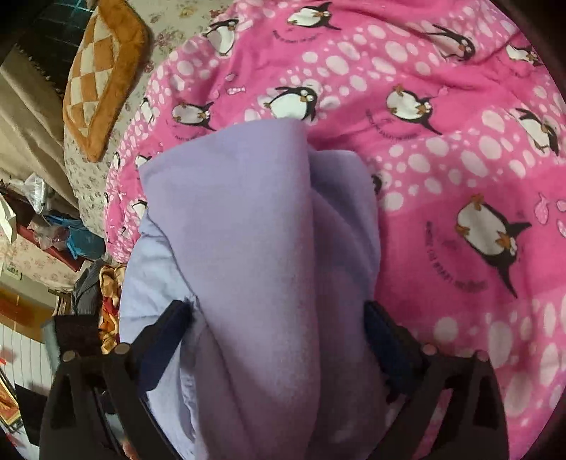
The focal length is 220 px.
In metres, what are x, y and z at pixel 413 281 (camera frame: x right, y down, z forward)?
(0.078, 0.022, 0.101)

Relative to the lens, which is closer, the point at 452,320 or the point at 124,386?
the point at 124,386

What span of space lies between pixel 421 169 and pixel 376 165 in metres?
0.043

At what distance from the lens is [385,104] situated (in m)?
0.141

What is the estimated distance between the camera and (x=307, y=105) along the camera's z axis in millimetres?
169

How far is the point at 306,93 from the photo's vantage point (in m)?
0.163

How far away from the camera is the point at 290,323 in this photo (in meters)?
0.083

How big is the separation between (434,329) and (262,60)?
0.850 feet

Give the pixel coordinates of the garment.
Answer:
(255, 241)

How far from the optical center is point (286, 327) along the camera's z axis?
0.083 m

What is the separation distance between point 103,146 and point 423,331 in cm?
60.8

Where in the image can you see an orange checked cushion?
(103,78)

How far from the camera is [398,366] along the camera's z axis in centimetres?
6.6

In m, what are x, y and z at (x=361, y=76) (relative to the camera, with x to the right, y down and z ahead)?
(0.074, -0.139, 0.132)

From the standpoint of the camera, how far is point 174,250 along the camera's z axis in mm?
127

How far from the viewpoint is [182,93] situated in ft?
0.645

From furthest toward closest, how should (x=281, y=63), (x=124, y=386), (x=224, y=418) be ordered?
(x=281, y=63) → (x=224, y=418) → (x=124, y=386)

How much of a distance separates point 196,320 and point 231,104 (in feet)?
0.721

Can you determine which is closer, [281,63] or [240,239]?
[240,239]
